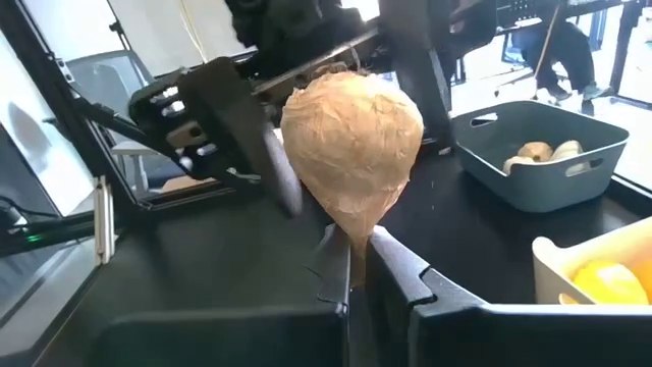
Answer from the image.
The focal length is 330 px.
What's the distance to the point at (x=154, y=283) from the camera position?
Approx. 17.9 in.

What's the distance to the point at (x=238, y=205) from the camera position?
Approx. 23.7 in.

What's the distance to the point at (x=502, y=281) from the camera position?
Approx. 13.1 in.

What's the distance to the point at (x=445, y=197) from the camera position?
Approx. 19.0 in.

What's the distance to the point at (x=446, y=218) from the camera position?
Approx. 17.3 in.

